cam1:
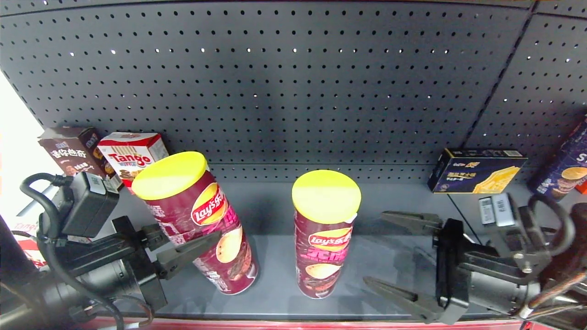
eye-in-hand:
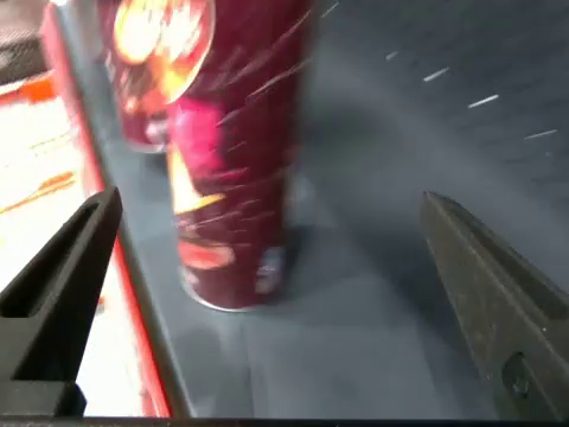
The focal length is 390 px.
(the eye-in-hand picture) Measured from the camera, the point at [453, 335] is 233mm away.
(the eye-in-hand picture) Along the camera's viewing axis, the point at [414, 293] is 249mm out.
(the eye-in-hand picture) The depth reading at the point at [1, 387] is 57mm.
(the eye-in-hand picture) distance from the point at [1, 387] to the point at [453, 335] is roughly 229mm
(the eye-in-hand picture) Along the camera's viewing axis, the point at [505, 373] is 88mm out.
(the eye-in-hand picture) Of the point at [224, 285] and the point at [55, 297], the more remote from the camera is the point at [224, 285].
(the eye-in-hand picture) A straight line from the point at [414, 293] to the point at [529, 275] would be 164mm long.
